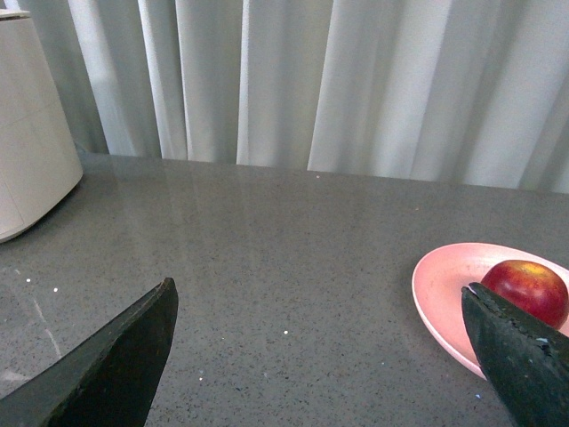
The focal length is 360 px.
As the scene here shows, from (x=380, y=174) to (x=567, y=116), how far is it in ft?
1.076

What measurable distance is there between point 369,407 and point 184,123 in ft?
2.079

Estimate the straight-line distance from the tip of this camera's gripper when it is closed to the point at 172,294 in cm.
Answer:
4.0

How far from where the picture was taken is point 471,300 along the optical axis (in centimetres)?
9.5

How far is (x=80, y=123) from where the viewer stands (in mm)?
801

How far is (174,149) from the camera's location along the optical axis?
2.530 feet

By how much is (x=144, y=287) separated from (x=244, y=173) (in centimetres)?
36.0

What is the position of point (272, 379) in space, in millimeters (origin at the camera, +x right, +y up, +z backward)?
(-11, -152, -336)

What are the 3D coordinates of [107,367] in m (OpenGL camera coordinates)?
(-0.034, -0.029, -0.068)

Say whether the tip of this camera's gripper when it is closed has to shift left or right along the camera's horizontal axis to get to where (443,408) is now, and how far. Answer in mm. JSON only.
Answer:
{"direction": "right", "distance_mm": 133}

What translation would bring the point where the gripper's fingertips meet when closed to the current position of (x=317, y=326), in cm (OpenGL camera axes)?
(2.9, -9.7, -28.9)

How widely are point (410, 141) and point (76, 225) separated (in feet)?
1.961

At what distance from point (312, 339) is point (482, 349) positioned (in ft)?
0.991

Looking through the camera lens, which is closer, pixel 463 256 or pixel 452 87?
pixel 463 256

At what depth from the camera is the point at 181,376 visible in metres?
0.338

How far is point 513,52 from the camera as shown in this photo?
568 millimetres

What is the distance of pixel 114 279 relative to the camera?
17.93 inches

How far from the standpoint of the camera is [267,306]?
16.34 inches

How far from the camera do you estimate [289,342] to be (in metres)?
0.372

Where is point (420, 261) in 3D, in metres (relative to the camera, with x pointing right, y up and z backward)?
(0.171, -0.054, -0.444)

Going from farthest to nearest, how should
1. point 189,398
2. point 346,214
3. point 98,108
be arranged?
point 98,108
point 346,214
point 189,398

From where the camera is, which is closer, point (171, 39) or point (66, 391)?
point (66, 391)

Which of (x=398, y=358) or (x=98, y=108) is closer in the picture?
(x=398, y=358)

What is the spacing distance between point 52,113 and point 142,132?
0.728ft

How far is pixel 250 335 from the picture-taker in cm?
37.9

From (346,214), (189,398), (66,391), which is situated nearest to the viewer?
(66,391)

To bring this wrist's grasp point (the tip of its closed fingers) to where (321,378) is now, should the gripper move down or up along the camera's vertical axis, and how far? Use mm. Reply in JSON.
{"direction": "down", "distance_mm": 131}
